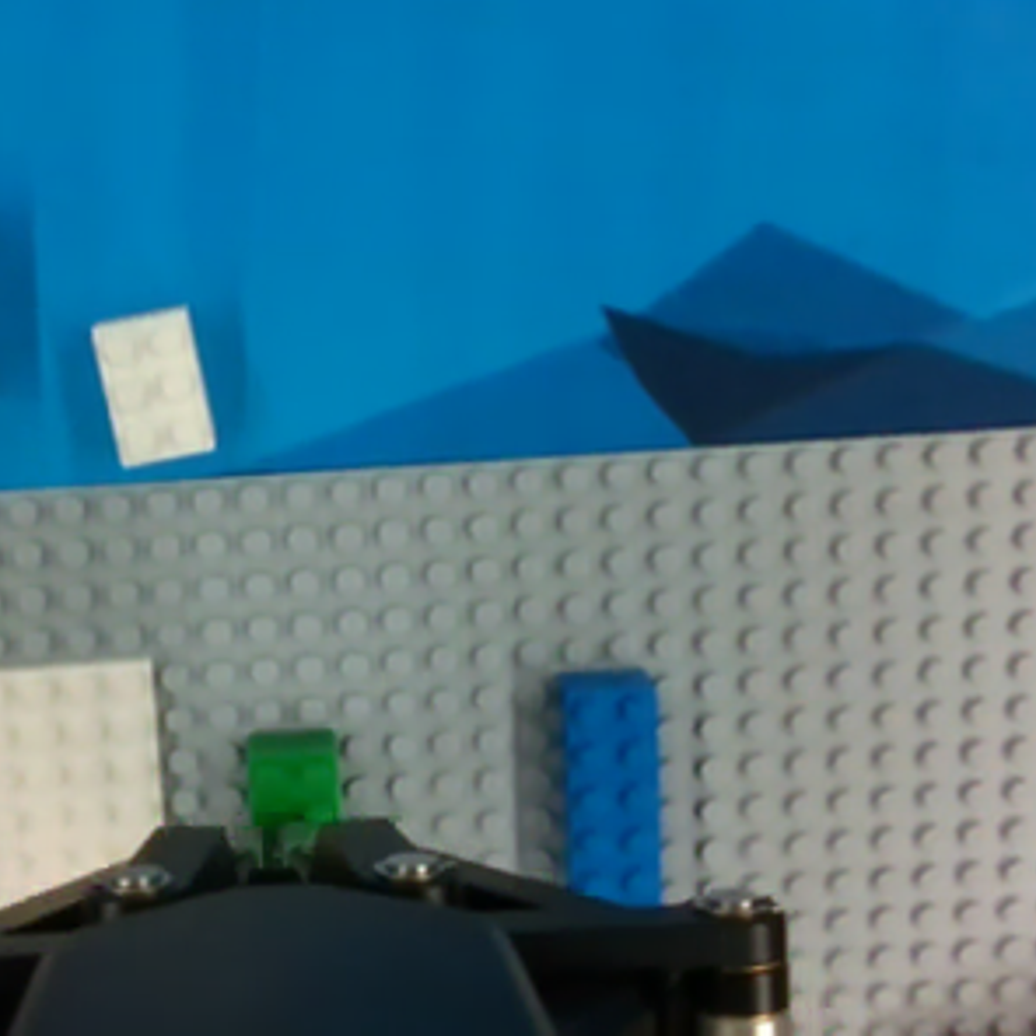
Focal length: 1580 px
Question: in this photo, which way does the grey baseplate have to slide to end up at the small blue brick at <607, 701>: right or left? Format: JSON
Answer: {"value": "left"}

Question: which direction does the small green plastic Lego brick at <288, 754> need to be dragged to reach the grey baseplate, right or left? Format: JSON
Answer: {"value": "right"}

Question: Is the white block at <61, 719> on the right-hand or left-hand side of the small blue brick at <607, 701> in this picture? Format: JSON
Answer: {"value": "left"}

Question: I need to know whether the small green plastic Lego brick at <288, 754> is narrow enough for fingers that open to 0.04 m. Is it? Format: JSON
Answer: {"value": true}

